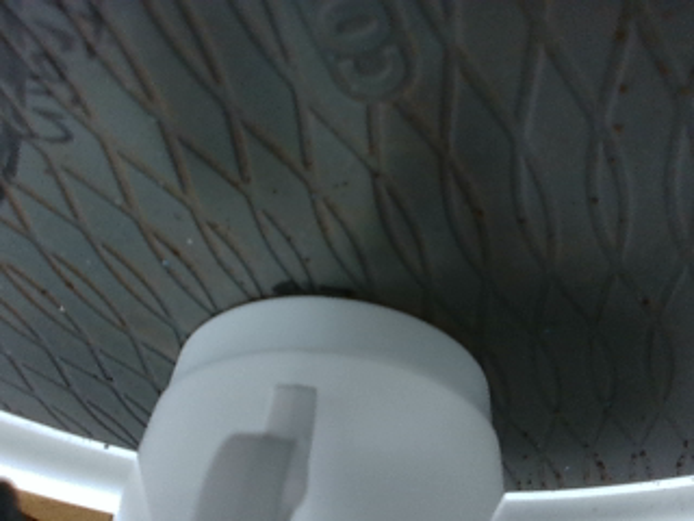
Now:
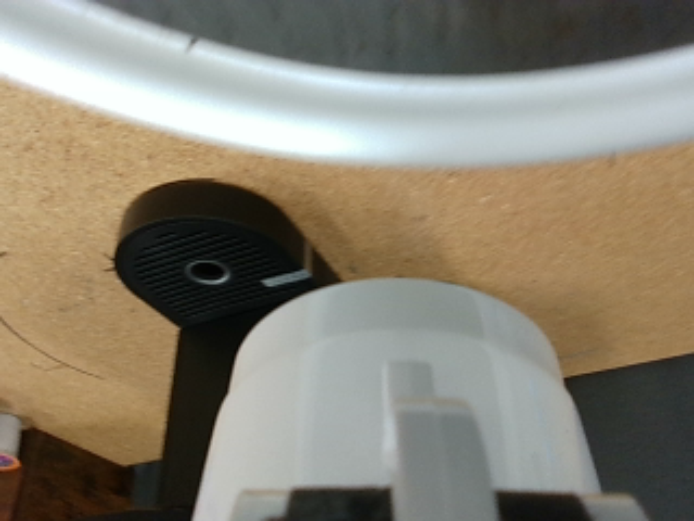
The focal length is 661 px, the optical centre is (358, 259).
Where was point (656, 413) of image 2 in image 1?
out of view
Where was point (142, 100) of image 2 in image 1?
[60, 490]
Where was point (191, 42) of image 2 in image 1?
[105, 447]
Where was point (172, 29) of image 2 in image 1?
[91, 440]
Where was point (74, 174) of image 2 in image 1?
hidden
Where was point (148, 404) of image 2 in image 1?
hidden
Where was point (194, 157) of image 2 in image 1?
hidden
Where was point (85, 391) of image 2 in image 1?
hidden
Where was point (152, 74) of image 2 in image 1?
[71, 472]
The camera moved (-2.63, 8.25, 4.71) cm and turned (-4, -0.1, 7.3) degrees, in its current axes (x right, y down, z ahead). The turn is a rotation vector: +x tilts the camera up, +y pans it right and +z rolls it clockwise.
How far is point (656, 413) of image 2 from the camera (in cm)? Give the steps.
Same point in image 1: out of view, so can't triangulate
Depth by eye ≈ 59.9 cm
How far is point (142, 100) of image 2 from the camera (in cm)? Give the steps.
Same point in image 1: (60, 490)
Lens distortion: small
Corrected for the turn = (60, 490) rotated by (4, 0.1, -7.3) degrees = (96, 474)
Parallax in y = 474 − 100 = 374 px
Pixels from centre = 474 − 259 = 215 px
Depth = (focal length × move down − pixels from centre × move ahead) ÷ parallax = (661 × 8.25 − 215 × 4.71) ÷ 374 = (5453.25 − 1012.65) ÷ 374 = 4440.6 ÷ 374 = 11.9 cm
